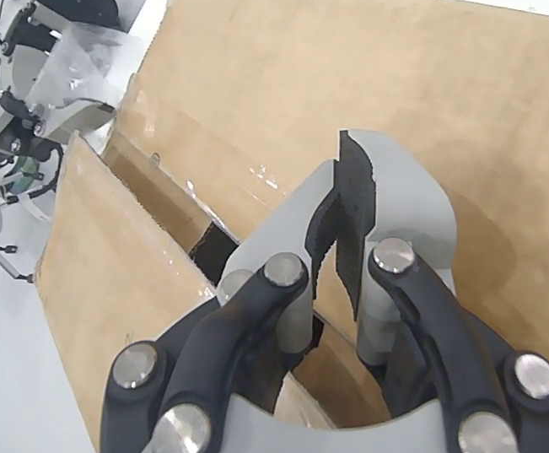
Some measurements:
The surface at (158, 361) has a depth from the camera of 3 inches.
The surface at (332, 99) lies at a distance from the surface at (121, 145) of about 6 inches.
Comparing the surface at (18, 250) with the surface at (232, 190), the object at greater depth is the surface at (18, 250).
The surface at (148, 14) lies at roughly 25 inches from the camera.
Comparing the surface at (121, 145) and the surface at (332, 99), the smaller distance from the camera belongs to the surface at (332, 99).
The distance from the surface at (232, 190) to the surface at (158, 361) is 4 inches.
